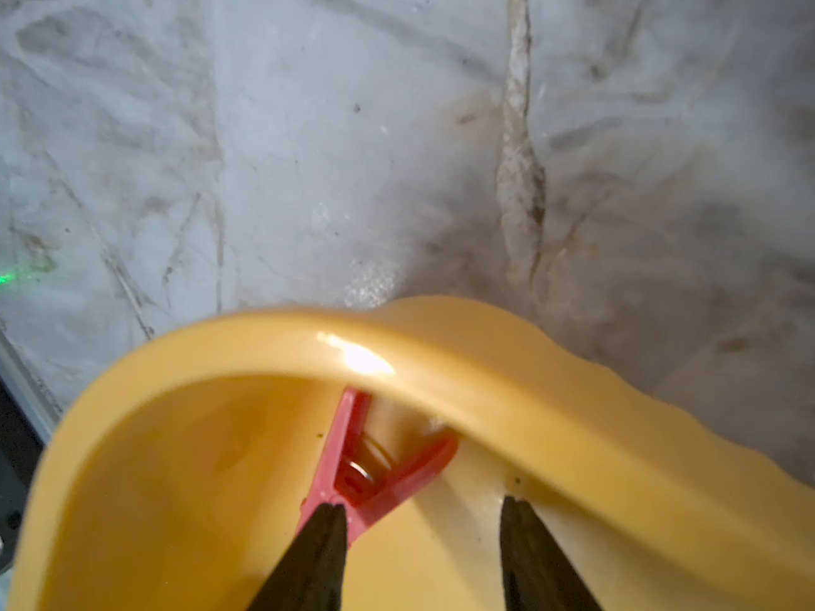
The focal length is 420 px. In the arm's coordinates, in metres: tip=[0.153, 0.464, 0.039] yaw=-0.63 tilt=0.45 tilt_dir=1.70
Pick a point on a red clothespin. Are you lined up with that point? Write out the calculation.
Red clothespin: at (343, 485)
Going straight down, the gripper lands at: (446, 484)
Error right in the picture ~ -0.023 m
Error up in the picture ~ 0.002 m
Picture right, in the arm's axes = (cos(yaw), sin(yaw)) = (cos(-0.63), sin(-0.63)) = (0.808, -0.589)
Picture up, in the arm's axes = (-sin(yaw), cos(yaw)) = (0.589, 0.808)
Move = error right * picture right + error up * picture up = -0.023 * (0.808, -0.589) + 0.002 * (0.589, 0.808) = (-0.017, 0.015) m
New position = tip + move = (0.153, 0.464) + (-0.017, 0.015) = (0.136, 0.479) m
Length of the move = sqrt((-0.017)**2 + 0.015**2) = 0.023 m
Lined up (within 0.02 m)? 0.023 >= 0.02, so no
